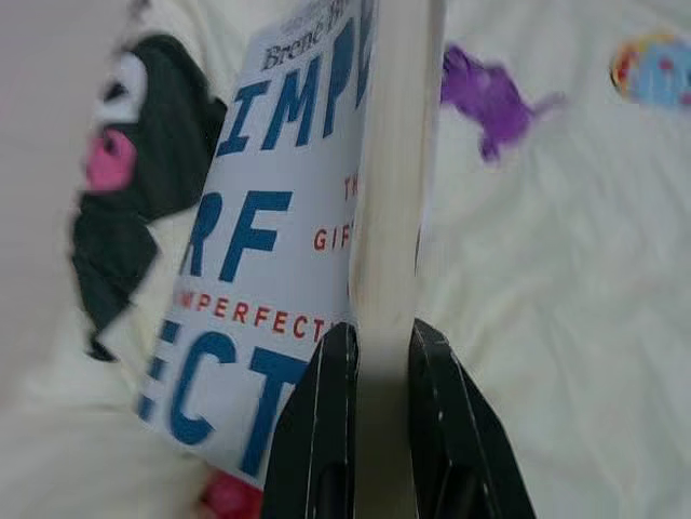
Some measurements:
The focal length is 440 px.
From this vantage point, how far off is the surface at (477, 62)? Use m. 0.36 metres
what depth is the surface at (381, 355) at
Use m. 0.09 metres
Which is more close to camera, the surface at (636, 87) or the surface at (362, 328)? the surface at (362, 328)
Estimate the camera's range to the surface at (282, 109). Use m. 0.19 metres
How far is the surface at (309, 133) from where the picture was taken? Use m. 0.17 metres
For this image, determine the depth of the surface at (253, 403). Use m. 0.16 metres
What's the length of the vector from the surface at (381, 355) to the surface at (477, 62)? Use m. 0.34 metres
